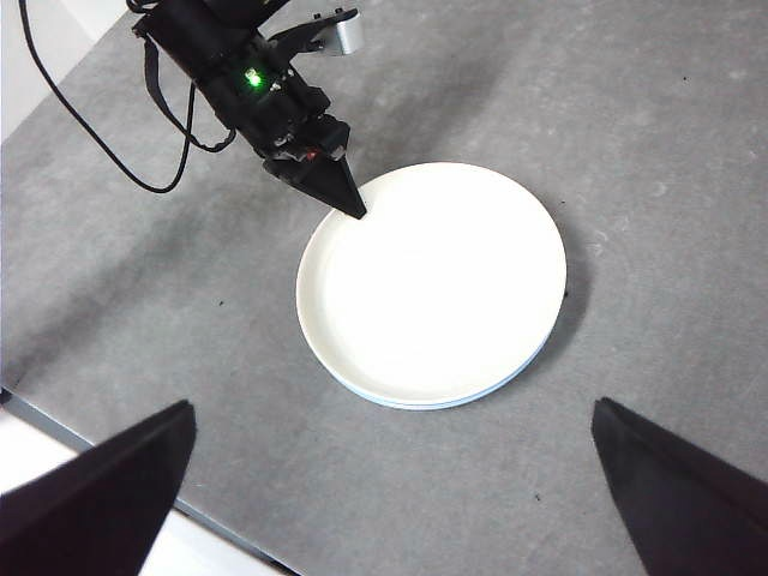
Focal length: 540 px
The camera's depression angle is 56 deg.
